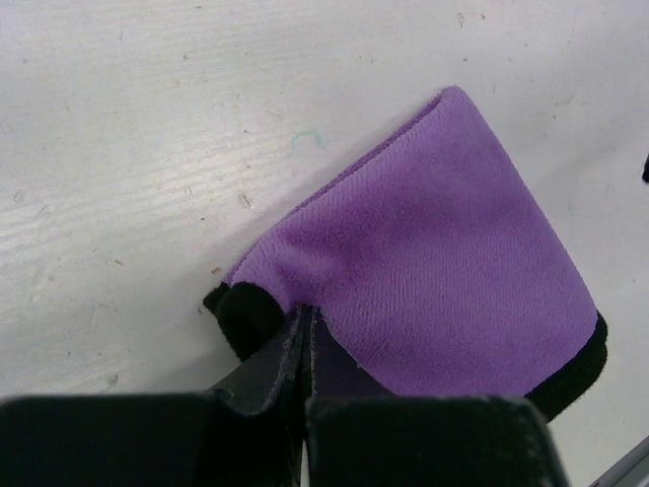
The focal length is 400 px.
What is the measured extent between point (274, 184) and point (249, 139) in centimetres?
2.0

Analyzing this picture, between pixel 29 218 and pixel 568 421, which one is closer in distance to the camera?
pixel 29 218

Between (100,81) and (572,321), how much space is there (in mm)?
225

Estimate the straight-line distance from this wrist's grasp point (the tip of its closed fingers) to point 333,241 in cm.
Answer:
2.8

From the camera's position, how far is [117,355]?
0.444ft

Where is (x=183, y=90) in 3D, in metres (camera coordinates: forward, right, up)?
(0.146, -0.055, 0.058)

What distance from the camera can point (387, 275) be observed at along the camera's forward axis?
0.162 metres

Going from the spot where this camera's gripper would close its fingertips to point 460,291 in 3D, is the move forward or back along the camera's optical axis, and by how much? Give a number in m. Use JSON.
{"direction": "forward", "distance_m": 0.024}

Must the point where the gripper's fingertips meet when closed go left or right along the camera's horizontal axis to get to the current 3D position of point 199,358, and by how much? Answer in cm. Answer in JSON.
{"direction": "left", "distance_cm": 4.1}

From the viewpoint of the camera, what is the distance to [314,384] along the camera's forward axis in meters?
0.079

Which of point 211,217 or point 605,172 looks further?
point 605,172

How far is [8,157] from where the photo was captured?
125 millimetres

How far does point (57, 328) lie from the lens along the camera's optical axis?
5.07 inches

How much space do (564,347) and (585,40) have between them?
18.1 cm

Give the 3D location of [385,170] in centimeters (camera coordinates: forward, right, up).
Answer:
(16.1, 2.2, 3.1)

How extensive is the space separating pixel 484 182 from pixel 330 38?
3.67 inches

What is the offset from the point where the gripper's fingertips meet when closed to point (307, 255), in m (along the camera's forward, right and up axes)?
(0.002, -0.001, 0.021)

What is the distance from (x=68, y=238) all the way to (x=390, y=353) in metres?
0.124

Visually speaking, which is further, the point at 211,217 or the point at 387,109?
the point at 387,109

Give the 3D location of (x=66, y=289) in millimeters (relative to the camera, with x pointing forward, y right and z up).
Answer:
(130, -88, -14)

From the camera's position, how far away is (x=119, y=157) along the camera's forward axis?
0.137 meters

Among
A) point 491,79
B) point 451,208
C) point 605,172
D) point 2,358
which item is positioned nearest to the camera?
point 2,358

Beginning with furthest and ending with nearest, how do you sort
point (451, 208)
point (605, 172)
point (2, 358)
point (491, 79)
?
point (605, 172) → point (491, 79) → point (451, 208) → point (2, 358)

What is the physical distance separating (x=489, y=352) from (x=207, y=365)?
0.120 m

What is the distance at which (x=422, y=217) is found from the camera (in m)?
0.168

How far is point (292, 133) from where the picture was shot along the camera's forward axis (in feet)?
0.529

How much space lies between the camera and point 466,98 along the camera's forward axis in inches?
7.11
